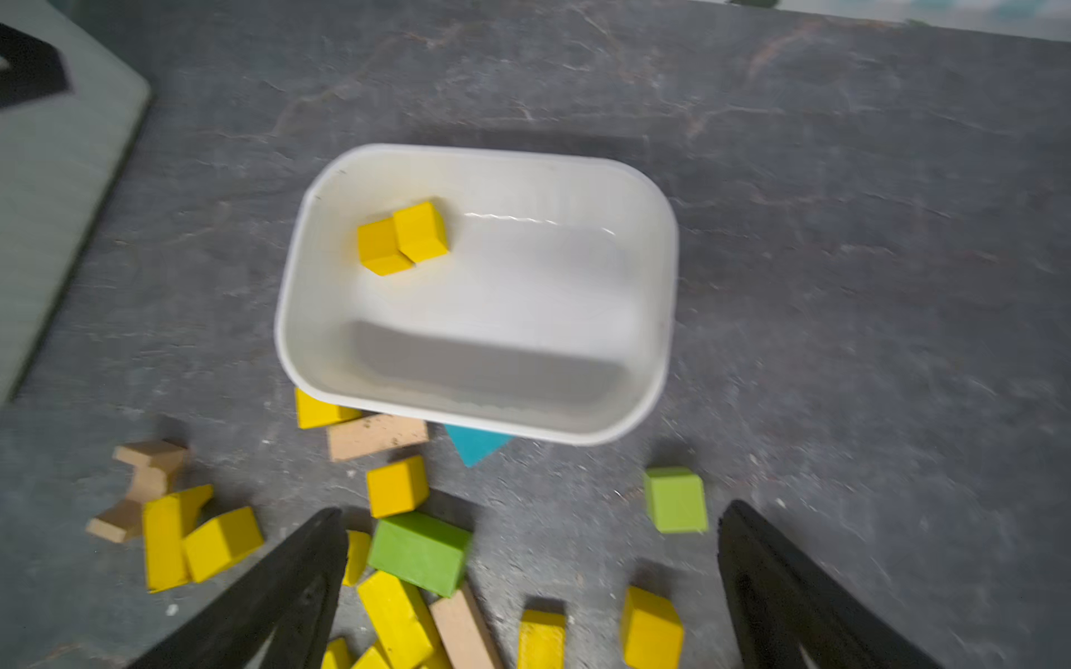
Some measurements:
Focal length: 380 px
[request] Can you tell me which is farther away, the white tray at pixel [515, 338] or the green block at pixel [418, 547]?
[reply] The white tray
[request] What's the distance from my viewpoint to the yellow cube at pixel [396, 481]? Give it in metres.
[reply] Roughly 0.254 metres
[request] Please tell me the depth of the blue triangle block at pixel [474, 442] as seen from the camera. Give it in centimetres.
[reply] Roughly 28.2 centimetres
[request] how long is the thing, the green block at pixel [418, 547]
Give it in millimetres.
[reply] Roughly 63 millimetres
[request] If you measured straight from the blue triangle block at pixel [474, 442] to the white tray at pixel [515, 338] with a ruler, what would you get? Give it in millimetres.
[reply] Roughly 79 millimetres
